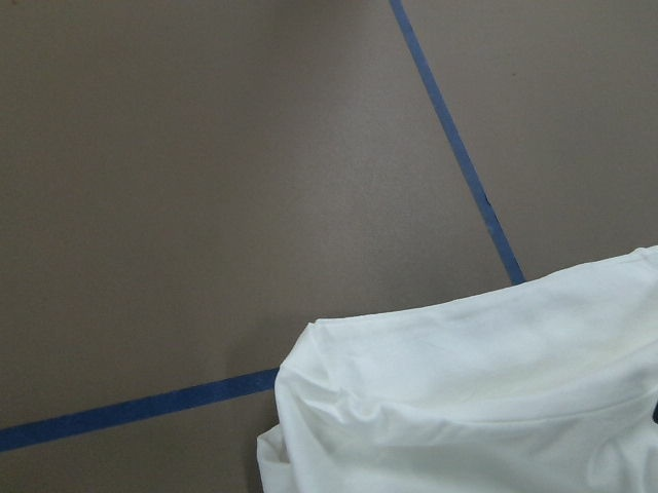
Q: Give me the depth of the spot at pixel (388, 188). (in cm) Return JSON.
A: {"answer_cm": 30.7}
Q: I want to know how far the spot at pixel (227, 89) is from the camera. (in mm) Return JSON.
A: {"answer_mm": 321}
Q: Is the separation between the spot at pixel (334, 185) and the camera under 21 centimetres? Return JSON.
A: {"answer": false}
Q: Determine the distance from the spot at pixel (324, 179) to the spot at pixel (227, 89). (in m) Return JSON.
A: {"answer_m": 0.092}
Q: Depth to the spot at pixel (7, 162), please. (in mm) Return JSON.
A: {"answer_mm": 273}
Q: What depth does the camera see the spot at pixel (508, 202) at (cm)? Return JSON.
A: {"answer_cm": 31.7}
